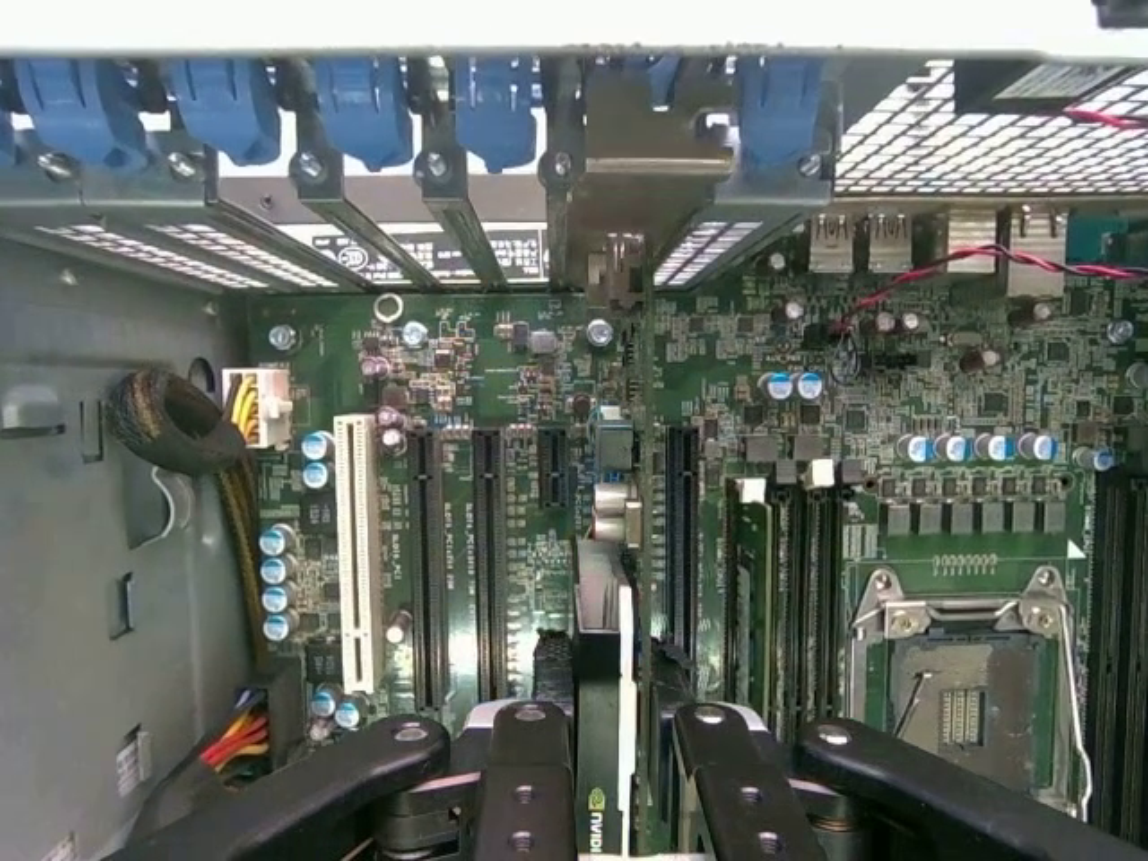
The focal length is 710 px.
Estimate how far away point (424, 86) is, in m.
0.108
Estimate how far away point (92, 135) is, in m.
0.102
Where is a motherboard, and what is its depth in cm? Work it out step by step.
Position in the image: (847, 497)
Edges: (260, 470), (1096, 546)
Span in pixels = √((1096 − 260)² + (546 − 470)²) = 839 px
Physical span ≈ 27.7 cm
Distance = focal length × physical span / span in pixels = 710 × 27.7 / 839 = 23.4 cm
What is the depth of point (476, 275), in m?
0.198
